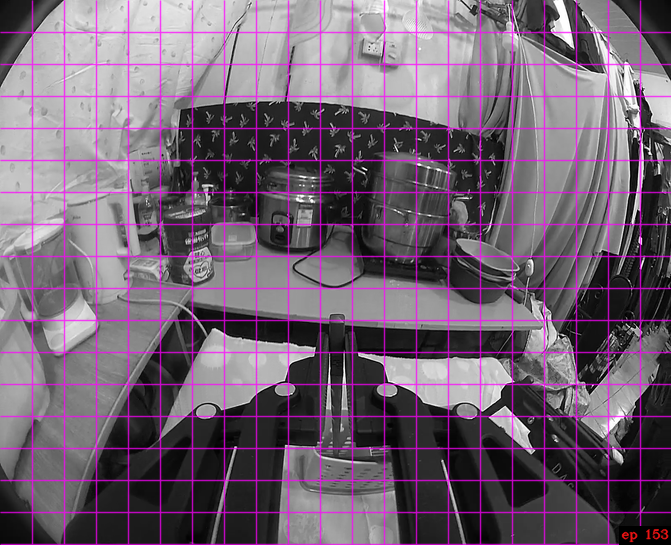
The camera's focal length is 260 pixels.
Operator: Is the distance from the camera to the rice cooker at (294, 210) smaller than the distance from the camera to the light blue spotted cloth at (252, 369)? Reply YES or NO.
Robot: NO
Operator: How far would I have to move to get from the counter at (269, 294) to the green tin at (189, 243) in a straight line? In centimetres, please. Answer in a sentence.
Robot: Between the counter at (269, 294) and the green tin at (189, 243), the distance is 23.0 cm.
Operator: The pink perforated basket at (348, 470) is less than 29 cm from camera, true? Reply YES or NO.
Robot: YES
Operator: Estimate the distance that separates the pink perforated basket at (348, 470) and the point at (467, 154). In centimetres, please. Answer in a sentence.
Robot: The distance of the pink perforated basket at (348, 470) from the point at (467, 154) is about 114.6 cm.
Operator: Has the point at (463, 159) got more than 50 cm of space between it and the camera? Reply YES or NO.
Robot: YES
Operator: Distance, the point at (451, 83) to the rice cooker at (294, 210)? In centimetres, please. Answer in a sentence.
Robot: The point at (451, 83) and the rice cooker at (294, 210) are 97.4 cm apart.
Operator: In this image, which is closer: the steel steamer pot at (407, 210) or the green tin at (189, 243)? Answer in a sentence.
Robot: Between the steel steamer pot at (407, 210) and the green tin at (189, 243), the one more in the foreground is the green tin.
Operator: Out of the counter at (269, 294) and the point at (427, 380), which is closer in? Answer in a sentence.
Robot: The counter at (269, 294) and the point at (427, 380) differ in depth, and the closer of them is the point at (427, 380).
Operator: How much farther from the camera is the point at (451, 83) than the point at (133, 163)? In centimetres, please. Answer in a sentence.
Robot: The extra depth of the point at (451, 83) over the point at (133, 163) is 21.9 cm.
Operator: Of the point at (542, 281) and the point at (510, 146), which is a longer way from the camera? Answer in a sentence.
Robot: Ranking the point at (542, 281) and the point at (510, 146) by depth, the farther comes out as the point at (542, 281).
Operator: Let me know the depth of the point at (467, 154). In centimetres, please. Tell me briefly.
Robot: The point at (467, 154) sits 92.0 cm from the camera.
